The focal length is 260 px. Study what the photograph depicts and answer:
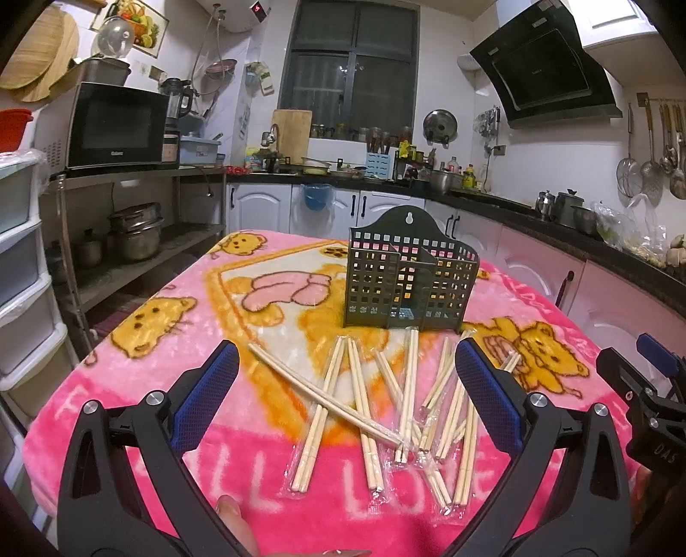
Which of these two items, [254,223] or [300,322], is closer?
[300,322]

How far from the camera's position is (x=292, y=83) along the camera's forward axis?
6.142 feet

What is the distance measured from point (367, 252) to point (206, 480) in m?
0.289

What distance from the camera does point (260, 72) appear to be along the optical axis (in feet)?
5.252

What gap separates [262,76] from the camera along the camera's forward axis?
1.666m

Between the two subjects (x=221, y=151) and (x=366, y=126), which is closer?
(x=221, y=151)

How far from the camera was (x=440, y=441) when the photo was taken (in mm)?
176

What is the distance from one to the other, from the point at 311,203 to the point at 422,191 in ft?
2.256

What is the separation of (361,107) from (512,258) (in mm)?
1854

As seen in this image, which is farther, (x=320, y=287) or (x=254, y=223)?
(x=254, y=223)

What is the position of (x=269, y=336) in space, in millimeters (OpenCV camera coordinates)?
(-89, 78, 310)

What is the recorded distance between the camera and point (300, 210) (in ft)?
5.124

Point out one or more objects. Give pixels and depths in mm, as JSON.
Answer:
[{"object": "dark utensil holder", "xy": [410, 281], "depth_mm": 340}, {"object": "wrapped chopsticks", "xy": [362, 398], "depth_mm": 224}, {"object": "pink blanket", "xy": [132, 375], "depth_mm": 196}]

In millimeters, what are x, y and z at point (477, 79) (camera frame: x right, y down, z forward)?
(1199, -1724, 1644)

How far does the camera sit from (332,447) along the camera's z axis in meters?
0.175

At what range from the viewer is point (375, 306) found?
1.128 ft

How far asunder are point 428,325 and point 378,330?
0.073 metres

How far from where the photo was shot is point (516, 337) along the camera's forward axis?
0.344 meters
